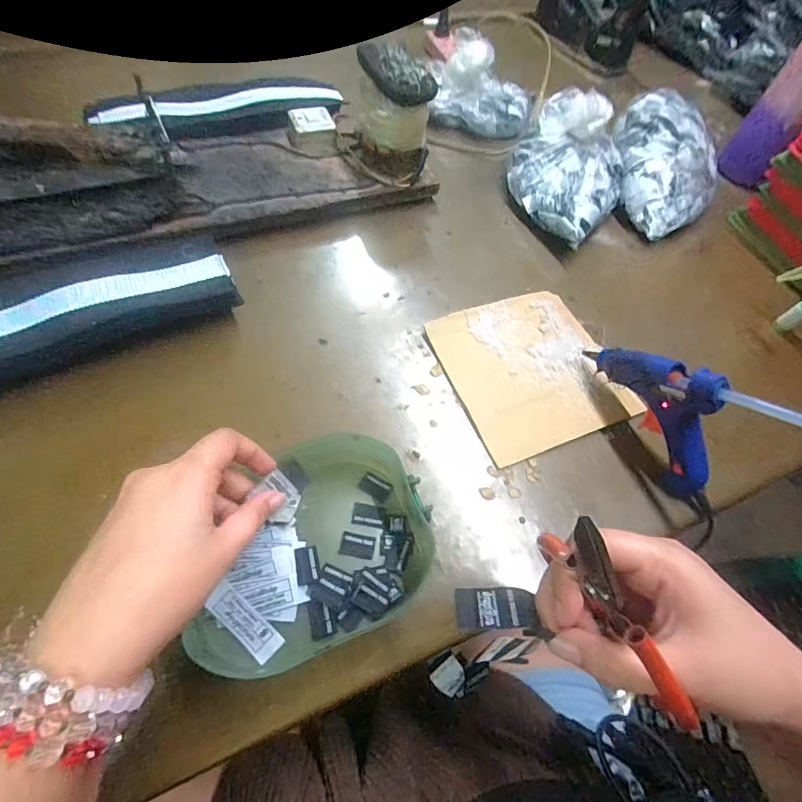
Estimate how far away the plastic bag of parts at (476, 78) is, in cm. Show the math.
Opposite edges: (478, 31), (479, 139)
True span ≈ 14.8 cm
Apparent span = √((479 - 478)² + (139 - 31)²) = 108 px
Focal length ≈ 430 px
Depth = focal length · true span / apparent span = 430 · 14.8 / 108 = 58.9 cm
